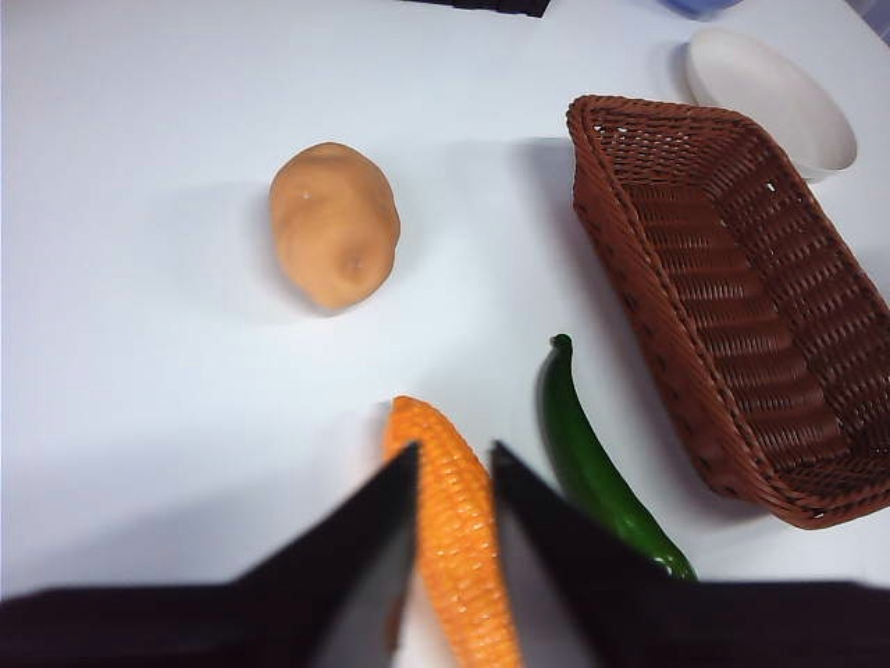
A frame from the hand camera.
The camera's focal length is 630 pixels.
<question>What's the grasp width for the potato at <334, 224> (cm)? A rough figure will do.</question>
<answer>6 centimetres</answer>
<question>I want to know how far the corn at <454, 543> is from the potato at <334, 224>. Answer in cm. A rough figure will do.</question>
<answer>15 centimetres</answer>
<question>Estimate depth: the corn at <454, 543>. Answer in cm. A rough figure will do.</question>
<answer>25 centimetres</answer>
